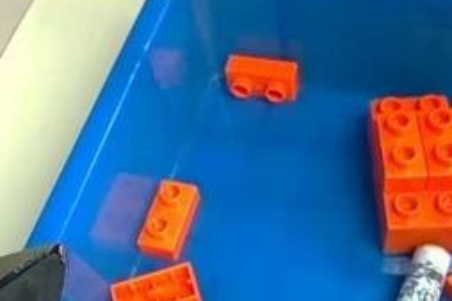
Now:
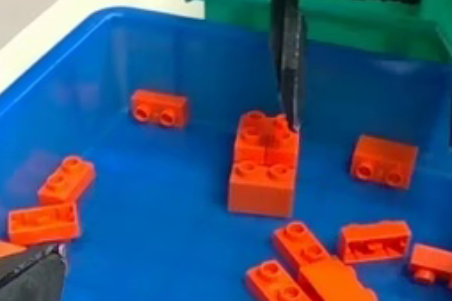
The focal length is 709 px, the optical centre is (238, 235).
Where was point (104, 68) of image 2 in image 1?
[186, 43]
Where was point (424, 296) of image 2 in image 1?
out of view
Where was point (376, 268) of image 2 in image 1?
out of view
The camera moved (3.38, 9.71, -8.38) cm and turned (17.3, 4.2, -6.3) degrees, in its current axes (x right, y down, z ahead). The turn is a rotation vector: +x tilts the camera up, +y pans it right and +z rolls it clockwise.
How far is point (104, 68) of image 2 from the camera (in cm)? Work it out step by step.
Same point in image 1: (186, 43)
Lens distortion: small
Without the rotation = (186, 43) rotated by (-17.3, -4.2, 6.3) degrees = (145, 253)
Disparity in y = 253 - 68 = 185 px
Pixels from centre = 253 - 235 = 18 px
Depth = (focal length × move down - pixels from centre × move ahead) / disparity = (709 × 9.71 - 18 × (-8.38)) / 185 = (6884.39 - (-150.84)) / 185 = 7035.23 / 185 = 38.0 cm
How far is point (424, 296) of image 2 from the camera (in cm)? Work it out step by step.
Same point in image 1: out of view, so can't triangulate
Depth ≈ 30.3 cm
